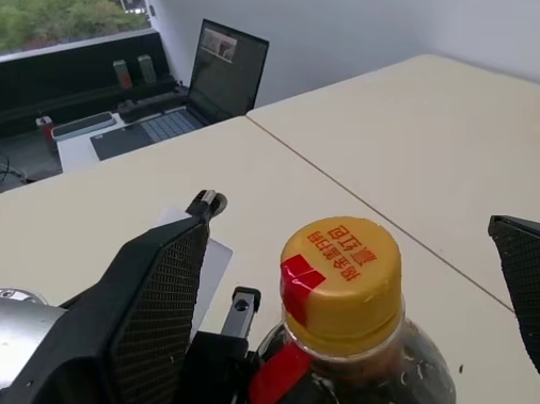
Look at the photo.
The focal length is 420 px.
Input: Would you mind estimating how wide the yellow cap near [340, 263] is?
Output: The estimated width of the yellow cap near [340, 263] is 2.6 cm.
